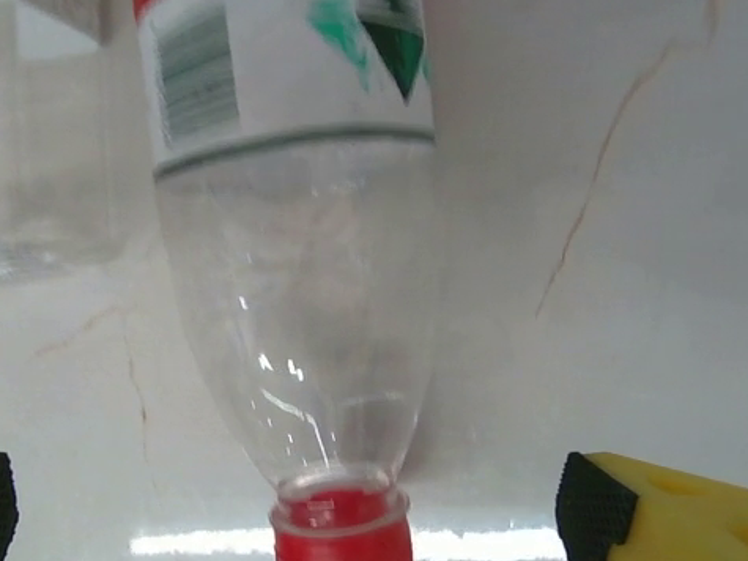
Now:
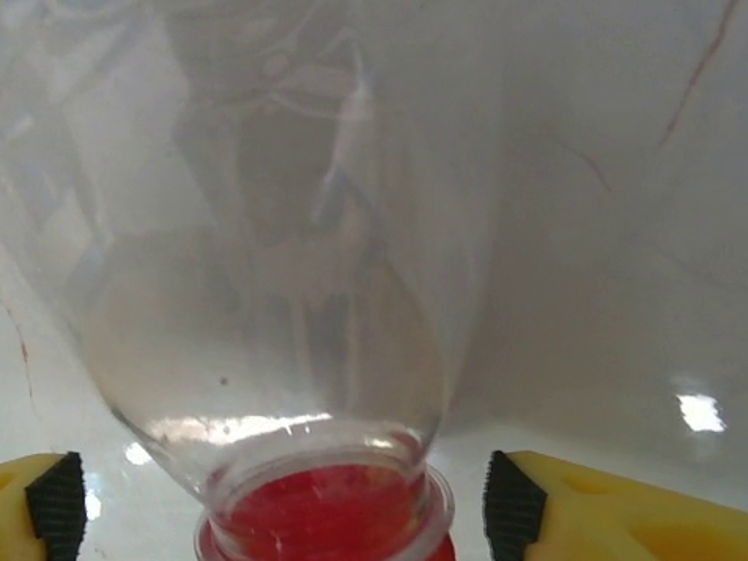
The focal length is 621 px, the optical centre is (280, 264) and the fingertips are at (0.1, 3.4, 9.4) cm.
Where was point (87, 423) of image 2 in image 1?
[181, 468]
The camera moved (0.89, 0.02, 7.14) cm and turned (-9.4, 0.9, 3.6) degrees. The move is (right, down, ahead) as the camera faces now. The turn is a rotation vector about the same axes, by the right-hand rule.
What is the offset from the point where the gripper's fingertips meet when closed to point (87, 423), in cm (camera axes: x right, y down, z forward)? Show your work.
Same point in image 1: (181, 468)
Lens distortion: small
Without the rotation = (181, 468) rotated by (9.4, -0.9, -3.6) degrees = (184, 366)
Parallax in x = 184 - 87 = 97 px
Pixels from centre = 184 - 280 = -96 px
Depth = (focal length * move right - pixels from centre * move ahead) / parallax = (621 * 0.89 - (-96) * 7.14) / 97 = (552.69 - (-685.44)) / 97 = 1238.13 / 97 = 12.8 cm
Right of the camera = (x - centre x) * depth / focal length = (87 - 280) * 12.8 / 621 = -4.0 cm
Down from the camera = (y - centre y) * depth / focal length = (423 - 264) * 12.8 / 621 = 3.3 cm
Offset = (right, down, depth) - fingertips = (-4.0, 3.3, 12.8) - (0.1, 3.4, 9.4) = (-4.1, -0.1, 3.4) cm
Is that point where the fingertips would close? no
